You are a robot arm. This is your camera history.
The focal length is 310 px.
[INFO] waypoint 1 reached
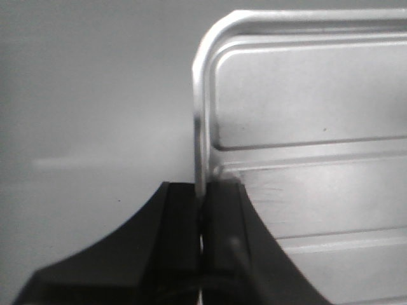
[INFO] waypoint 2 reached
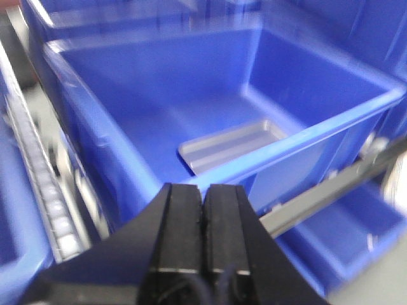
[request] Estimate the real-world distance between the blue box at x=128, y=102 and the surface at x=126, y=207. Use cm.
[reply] ~29.0 cm.
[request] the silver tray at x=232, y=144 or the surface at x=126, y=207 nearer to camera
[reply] The surface at x=126, y=207.
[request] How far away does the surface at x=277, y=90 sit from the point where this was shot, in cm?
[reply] ~70.9 cm.
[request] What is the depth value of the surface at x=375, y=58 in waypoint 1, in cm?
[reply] ~13.1 cm.
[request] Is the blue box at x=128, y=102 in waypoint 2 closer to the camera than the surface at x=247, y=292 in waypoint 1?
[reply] No.
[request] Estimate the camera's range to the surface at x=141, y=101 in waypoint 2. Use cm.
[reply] ~61.8 cm.
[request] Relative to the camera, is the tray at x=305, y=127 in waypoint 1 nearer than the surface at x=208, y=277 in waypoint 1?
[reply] No.
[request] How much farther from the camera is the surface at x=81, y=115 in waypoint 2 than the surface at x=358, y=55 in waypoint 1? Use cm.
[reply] 25.1 cm.
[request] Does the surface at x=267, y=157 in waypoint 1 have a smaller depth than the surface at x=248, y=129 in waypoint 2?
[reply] Yes.
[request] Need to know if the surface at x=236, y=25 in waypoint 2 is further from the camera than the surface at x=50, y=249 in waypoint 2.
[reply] Yes.
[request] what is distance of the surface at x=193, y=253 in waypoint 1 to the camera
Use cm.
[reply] ~7.9 cm.
